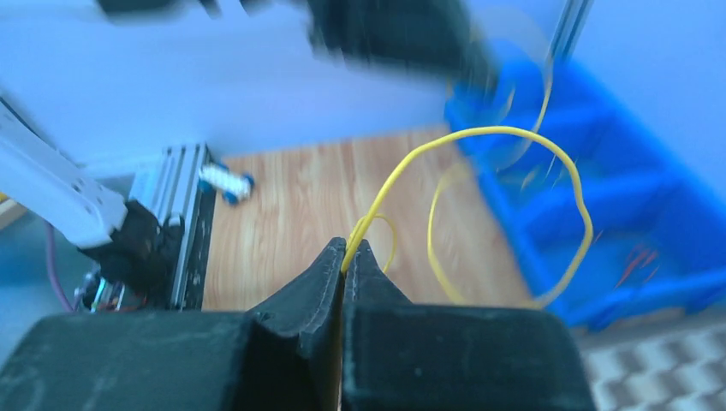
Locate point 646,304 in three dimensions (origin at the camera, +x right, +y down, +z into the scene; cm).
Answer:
(34.2, 12.0, 43.2)

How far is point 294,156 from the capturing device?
73.8 cm

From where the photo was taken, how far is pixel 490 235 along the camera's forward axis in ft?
1.935

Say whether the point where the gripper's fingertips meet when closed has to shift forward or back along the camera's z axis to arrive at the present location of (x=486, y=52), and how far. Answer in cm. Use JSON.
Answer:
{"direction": "forward", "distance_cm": 4.5}

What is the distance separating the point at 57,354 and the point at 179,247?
63.9cm

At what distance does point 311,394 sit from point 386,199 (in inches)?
23.14

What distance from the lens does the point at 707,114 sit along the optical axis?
0.462 metres

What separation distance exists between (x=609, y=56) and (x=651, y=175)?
22.9cm

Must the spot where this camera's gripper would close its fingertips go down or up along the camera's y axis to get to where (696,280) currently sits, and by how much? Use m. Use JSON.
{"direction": "down", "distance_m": 0.068}

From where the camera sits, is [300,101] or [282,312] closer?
[282,312]

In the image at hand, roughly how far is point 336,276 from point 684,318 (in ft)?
1.879

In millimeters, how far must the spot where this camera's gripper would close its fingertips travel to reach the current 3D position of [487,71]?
125

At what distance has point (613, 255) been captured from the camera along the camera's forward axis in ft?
1.798

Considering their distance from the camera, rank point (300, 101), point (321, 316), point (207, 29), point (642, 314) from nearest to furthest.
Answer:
point (321, 316) < point (642, 314) < point (207, 29) < point (300, 101)

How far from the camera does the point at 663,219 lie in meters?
0.531

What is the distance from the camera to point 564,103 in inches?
27.53

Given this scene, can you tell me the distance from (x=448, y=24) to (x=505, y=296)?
1.420ft

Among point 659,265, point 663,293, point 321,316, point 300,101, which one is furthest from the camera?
point 300,101

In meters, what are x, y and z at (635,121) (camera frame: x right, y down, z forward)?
(0.428, -0.127, 0.563)

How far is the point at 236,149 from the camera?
0.790m

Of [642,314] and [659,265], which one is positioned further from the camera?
[659,265]

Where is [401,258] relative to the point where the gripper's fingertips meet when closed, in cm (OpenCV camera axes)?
(7.1, 6.7, 42.5)

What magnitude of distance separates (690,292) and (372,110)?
0.573 meters

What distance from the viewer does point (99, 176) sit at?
72.6cm

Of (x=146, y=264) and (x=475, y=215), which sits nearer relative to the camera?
(x=146, y=264)

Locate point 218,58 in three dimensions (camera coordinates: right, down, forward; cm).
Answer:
(-24.4, -25.1, 63.4)

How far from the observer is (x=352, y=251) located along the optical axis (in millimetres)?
123
